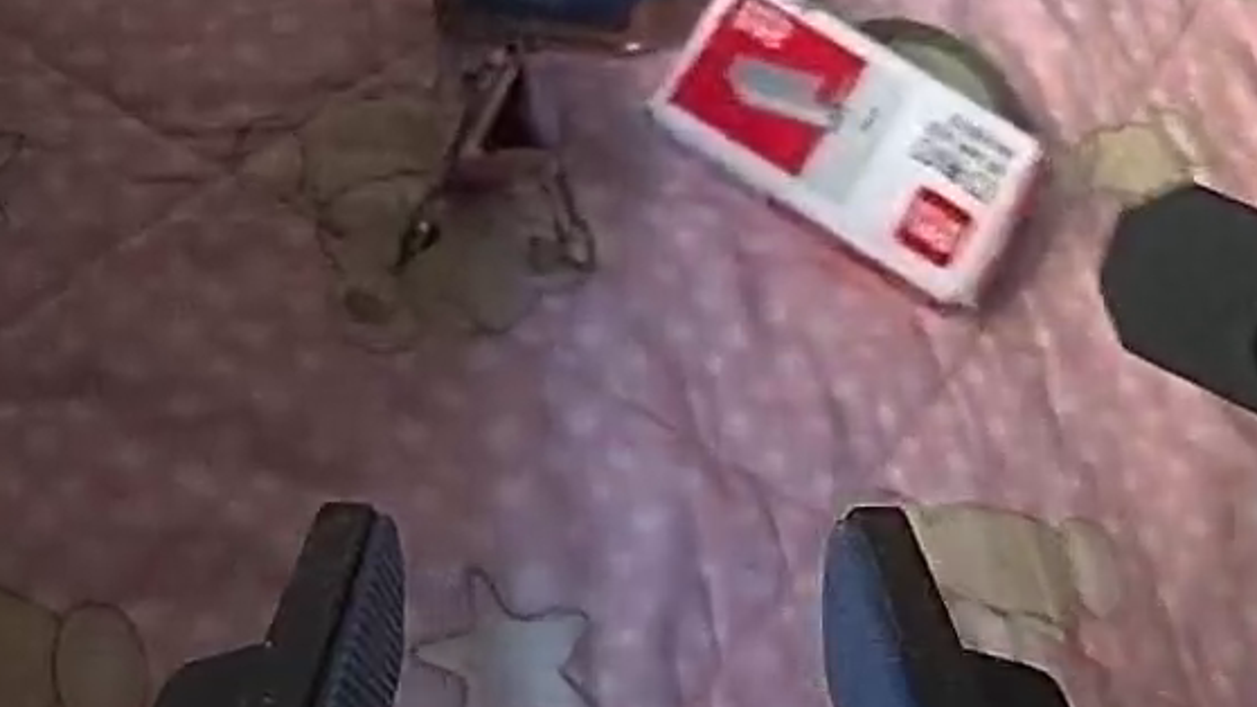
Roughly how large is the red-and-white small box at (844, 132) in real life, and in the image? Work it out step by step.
Actual size ≈ 7.2 cm
Edge pixels: (690, 36), (1011, 237)
Size in pixels = √((1011 − 690)² + (237 − 36)²) = 379 px
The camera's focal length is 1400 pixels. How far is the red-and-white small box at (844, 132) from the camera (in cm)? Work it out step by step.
Distance from the camera = focal length × actual size ÷ size in pixels = 1400 × 7.2 ÷ 379 = 26.6 cm
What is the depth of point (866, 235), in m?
0.25
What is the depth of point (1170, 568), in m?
0.24
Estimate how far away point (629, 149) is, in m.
0.27
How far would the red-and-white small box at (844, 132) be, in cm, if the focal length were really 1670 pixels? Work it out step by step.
Distance from the camera = focal length × actual size ÷ size in pixels = 1670 × 7.2 ÷ 379 = 31.7 cm
